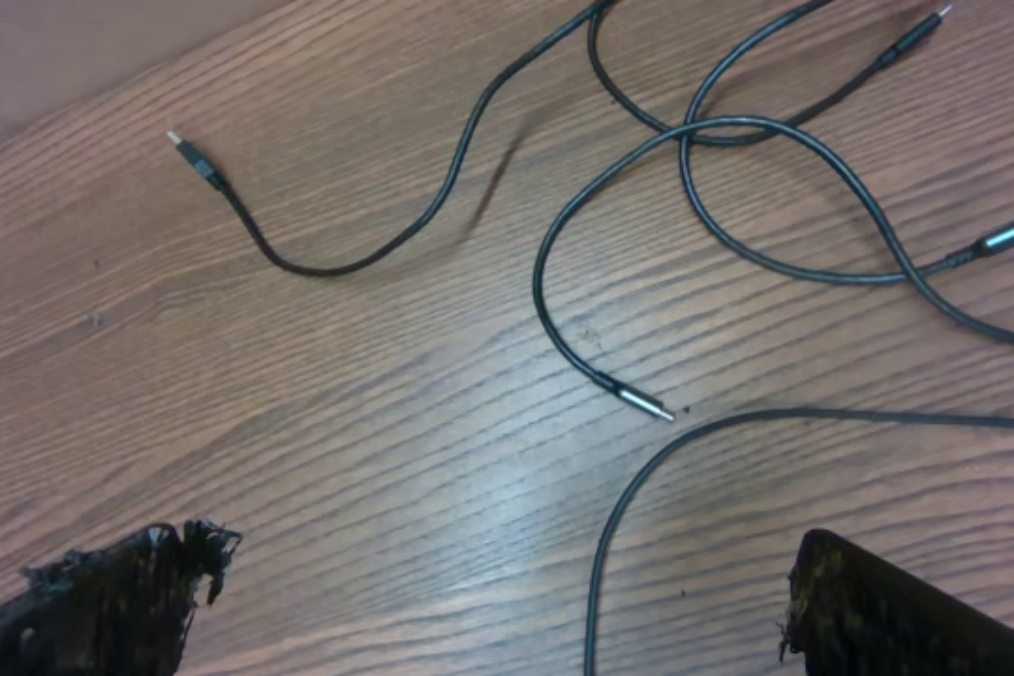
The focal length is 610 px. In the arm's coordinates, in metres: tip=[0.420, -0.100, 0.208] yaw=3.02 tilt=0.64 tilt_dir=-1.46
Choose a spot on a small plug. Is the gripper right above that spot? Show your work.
Small plug: pixel (198, 160)
Where the gripper would land: (575, 486)
Gap right in the image ≈ -0.228 m
Gap up in the image ≈ 0.192 m
Image right, in the arm's axes = (cos(yaw), sin(yaw)) = (cos(3.02), sin(3.02)) = (-0.993, 0.121)
Image up, in the arm's axes = (-sin(yaw), cos(yaw)) = (-0.121, -0.993)
Move = gap right * image right + gap up * image up = -0.228 * (-0.993, 0.121) + 0.192 * (-0.121, -0.993) = (0.203, -0.218) m
New position = tip + move = (0.420, -0.100) + (0.203, -0.218) = (0.623, -0.318) m
Distance to move = sqrt(0.203^2 + (-0.218)^2) = 0.298 m
Lined up (within 0.02 m)? 0.298 >= 0.02, so no
